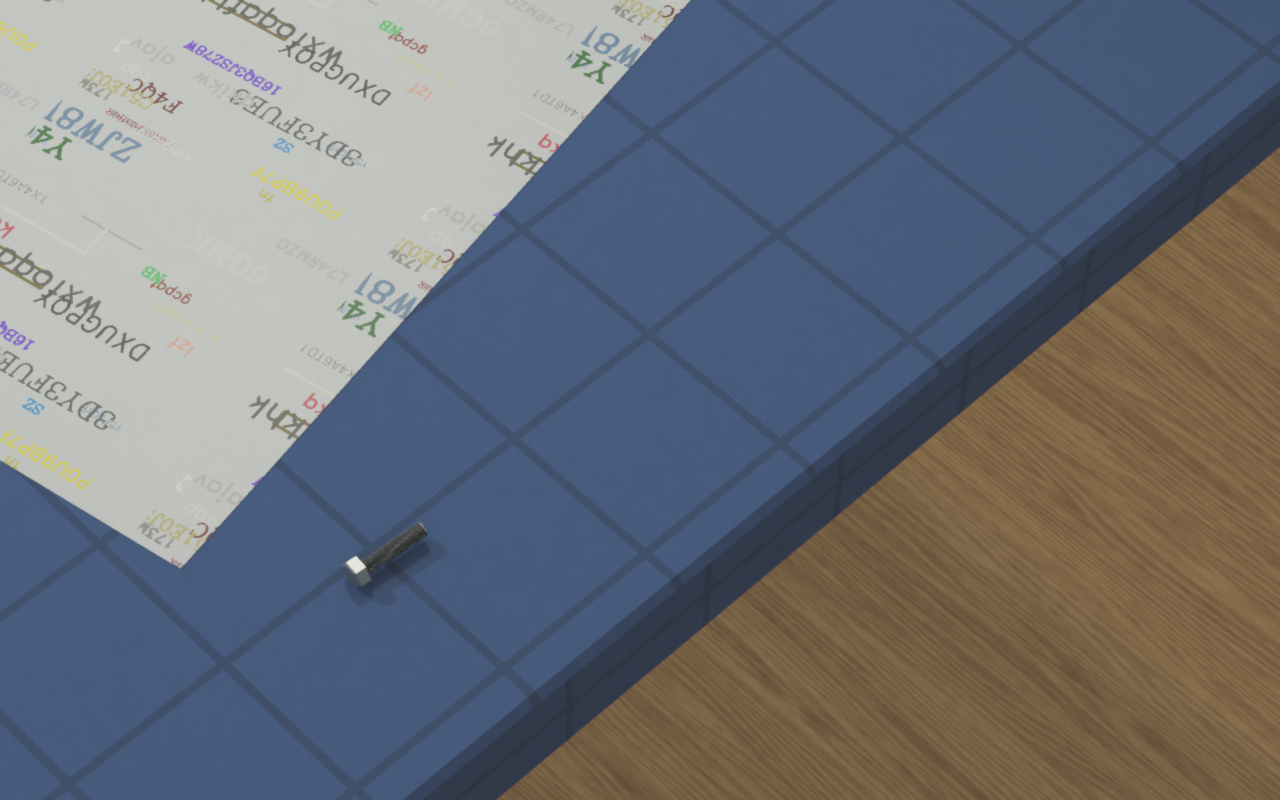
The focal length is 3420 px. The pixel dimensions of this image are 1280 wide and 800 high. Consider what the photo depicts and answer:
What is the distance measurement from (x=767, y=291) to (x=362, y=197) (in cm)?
10.0

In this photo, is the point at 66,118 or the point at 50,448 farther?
the point at 66,118

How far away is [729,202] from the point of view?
0.821 metres

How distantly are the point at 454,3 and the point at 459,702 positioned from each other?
203 mm

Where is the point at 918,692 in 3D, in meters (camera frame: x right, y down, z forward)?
(0.143, 0.150, 1.751)

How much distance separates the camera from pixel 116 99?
32.96 inches

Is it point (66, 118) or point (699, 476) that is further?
point (66, 118)

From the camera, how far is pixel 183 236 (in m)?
0.813

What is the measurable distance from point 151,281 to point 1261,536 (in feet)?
3.619

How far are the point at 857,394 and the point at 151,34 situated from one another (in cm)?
20.3

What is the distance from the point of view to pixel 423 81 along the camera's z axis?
0.842m

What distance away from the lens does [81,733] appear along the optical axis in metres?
0.734

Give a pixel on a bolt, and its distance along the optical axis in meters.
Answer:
(382, 555), 0.756 meters

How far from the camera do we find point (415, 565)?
76.0 centimetres

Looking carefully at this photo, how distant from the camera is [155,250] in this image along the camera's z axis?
810mm

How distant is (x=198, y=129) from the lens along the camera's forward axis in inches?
32.76

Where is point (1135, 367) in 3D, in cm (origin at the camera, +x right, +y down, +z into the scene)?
(27.1, -1.8, 187.3)

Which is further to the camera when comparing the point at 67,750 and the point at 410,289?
the point at 410,289
